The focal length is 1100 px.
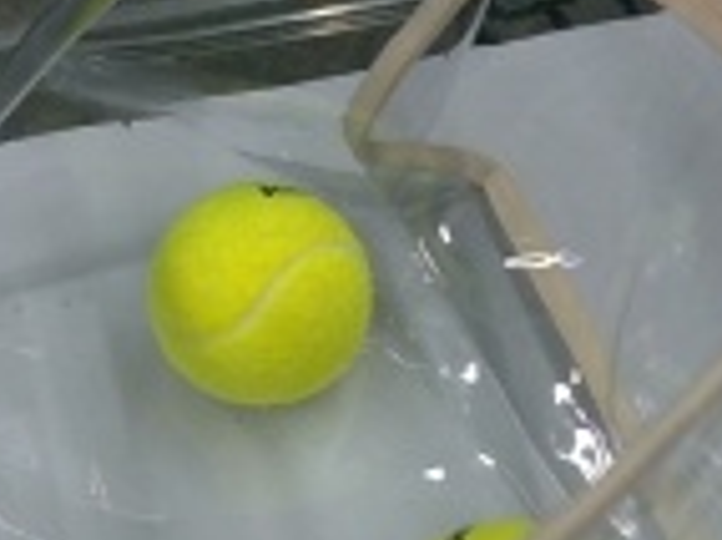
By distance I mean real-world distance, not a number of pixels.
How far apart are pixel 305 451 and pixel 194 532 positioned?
0.043 meters

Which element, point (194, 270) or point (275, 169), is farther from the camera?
point (275, 169)

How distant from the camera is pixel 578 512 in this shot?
11.6 cm

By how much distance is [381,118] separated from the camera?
1.144 feet

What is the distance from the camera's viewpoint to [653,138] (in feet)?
1.369

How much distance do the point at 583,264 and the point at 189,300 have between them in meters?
0.140

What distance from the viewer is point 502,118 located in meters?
0.418

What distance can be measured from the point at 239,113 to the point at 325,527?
159mm

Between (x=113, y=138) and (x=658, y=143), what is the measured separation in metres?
0.199

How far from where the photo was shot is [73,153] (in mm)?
395

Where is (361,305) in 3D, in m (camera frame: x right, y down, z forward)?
(0.000, 0.012, 0.346)

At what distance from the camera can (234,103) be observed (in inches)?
16.24

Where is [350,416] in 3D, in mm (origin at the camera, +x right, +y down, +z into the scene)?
(-3, 48, 351)

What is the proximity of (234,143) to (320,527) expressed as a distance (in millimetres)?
143

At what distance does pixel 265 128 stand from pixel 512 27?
112mm

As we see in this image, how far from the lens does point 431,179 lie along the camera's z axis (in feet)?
1.287

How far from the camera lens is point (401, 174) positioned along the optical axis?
38.5 cm

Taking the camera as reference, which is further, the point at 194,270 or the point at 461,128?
the point at 461,128

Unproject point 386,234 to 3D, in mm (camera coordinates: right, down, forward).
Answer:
(9, -12, 390)

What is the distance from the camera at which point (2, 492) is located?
1.095 feet
